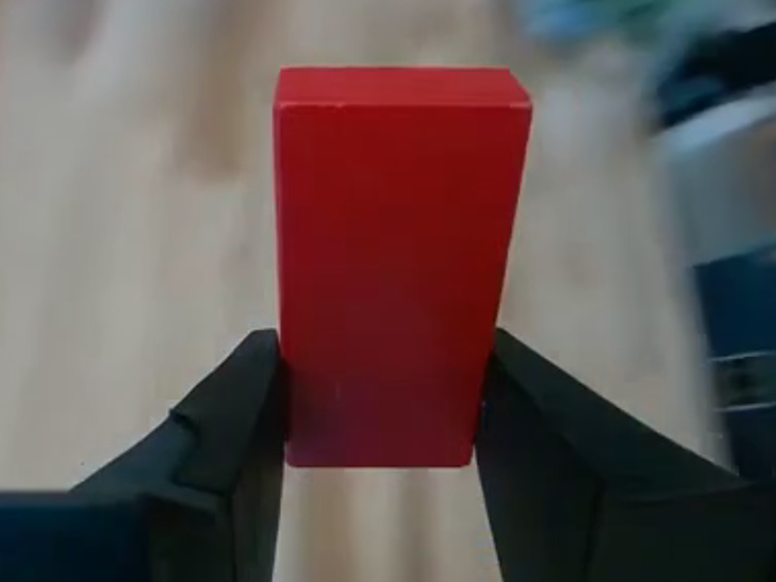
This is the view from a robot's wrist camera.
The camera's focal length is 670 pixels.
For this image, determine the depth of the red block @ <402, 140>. 7.9 cm.
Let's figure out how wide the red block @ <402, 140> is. 3.0 cm.
